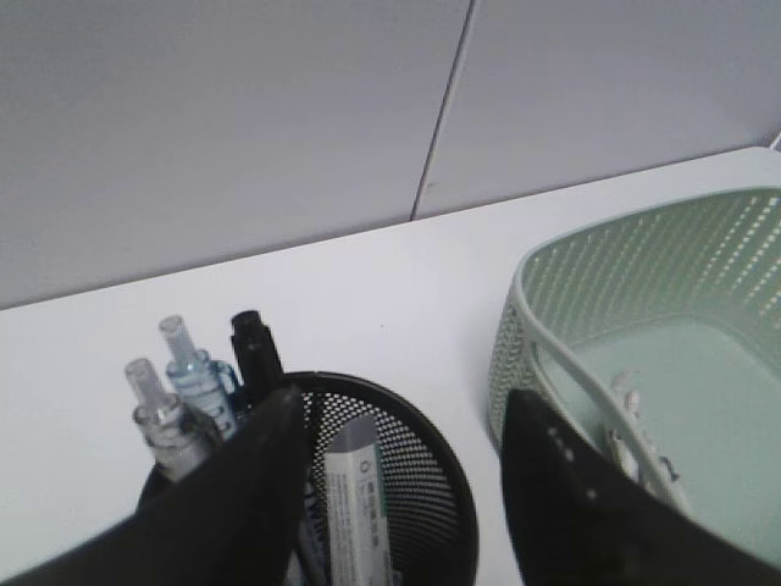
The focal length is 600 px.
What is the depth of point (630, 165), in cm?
49.1
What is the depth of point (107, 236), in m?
0.29
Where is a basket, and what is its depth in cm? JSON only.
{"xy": [609, 294], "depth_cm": 31.2}
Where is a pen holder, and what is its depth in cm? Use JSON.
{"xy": [415, 488], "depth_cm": 17.1}
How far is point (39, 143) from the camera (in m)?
0.25
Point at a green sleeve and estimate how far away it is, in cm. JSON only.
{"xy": [360, 501], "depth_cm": 16.7}
